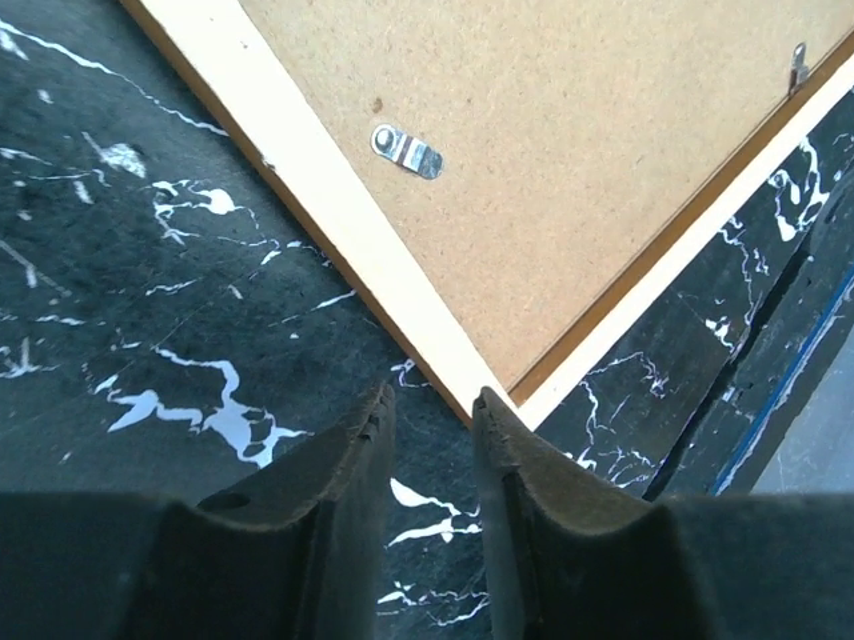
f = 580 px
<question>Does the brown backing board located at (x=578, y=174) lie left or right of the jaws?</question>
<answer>right</answer>
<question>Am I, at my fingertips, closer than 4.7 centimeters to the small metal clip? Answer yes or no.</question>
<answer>No</answer>
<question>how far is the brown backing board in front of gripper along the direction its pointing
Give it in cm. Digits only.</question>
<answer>7.6</answer>
